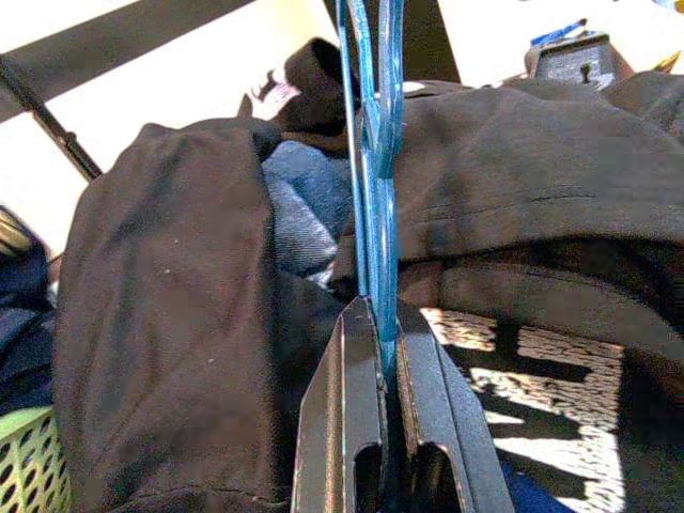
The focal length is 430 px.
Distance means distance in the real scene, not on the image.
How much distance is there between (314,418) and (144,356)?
3.30 inches

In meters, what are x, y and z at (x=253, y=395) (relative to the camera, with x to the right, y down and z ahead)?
(-0.022, 0.038, 0.112)

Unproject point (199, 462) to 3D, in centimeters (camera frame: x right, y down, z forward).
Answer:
(-3.7, 5.5, 11.2)

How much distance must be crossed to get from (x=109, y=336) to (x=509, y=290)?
4.85 inches

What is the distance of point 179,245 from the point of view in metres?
0.15

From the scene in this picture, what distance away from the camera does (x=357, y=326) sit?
0.08 meters

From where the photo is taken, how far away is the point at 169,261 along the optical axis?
0.482ft

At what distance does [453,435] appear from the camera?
0.07 meters

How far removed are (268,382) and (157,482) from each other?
3.9cm

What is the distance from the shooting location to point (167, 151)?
0.17 meters

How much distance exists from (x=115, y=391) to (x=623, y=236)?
0.479 feet

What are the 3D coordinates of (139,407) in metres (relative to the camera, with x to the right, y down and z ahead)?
(-0.056, 0.044, 0.121)

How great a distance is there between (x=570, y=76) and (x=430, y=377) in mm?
409

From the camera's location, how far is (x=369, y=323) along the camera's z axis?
0.09m

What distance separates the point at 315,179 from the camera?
0.588ft

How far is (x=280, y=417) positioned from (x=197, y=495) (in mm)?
28

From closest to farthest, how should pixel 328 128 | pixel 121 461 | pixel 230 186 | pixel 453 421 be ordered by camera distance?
pixel 453 421 < pixel 121 461 < pixel 230 186 < pixel 328 128

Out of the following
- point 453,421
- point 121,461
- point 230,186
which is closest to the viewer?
point 453,421

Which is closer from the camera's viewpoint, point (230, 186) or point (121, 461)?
point (121, 461)

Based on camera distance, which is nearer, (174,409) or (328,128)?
(174,409)

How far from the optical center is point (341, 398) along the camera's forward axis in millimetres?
71

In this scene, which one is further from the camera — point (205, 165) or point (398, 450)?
point (205, 165)

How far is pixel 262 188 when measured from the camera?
0.15 meters
